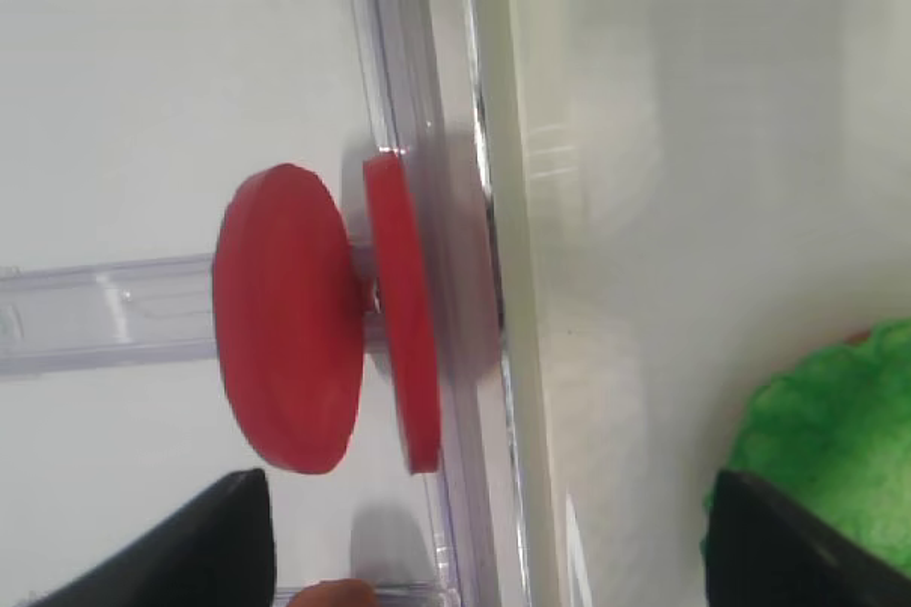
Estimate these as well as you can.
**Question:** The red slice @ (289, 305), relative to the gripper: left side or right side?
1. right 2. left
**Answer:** 2

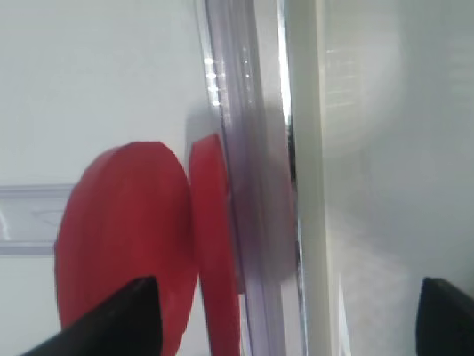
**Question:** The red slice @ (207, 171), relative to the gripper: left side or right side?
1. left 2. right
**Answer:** 1

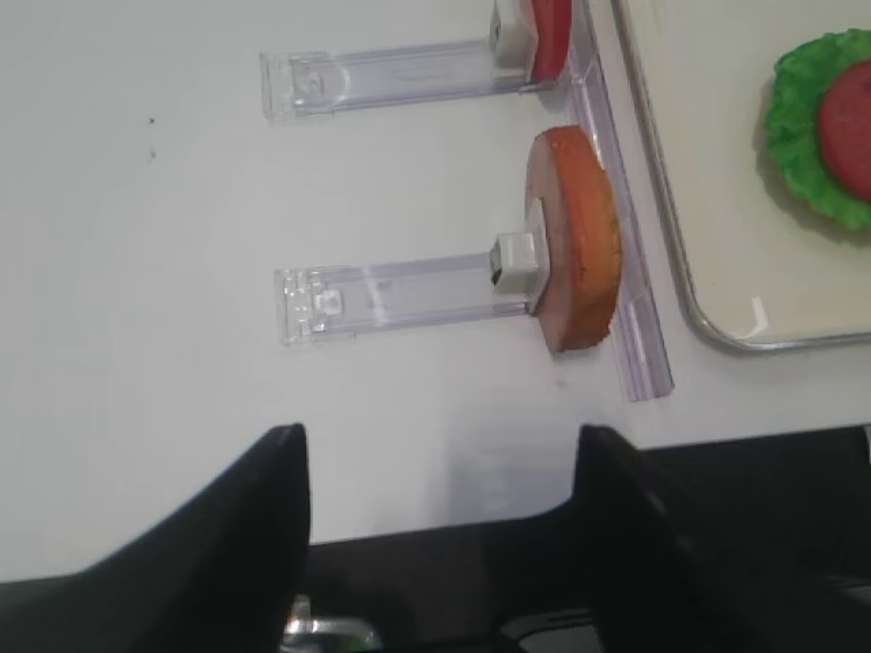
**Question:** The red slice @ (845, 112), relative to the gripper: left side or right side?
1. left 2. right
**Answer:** 2

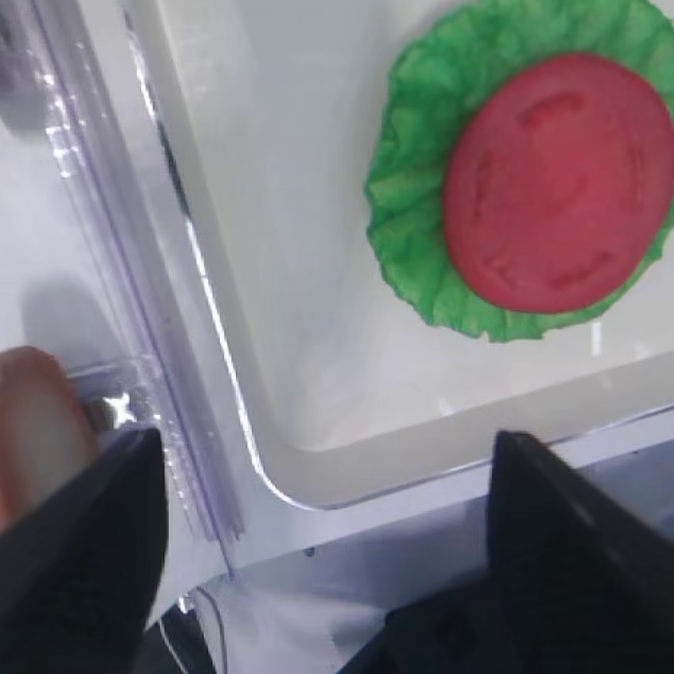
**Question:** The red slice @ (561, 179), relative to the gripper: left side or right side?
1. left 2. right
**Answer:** 2

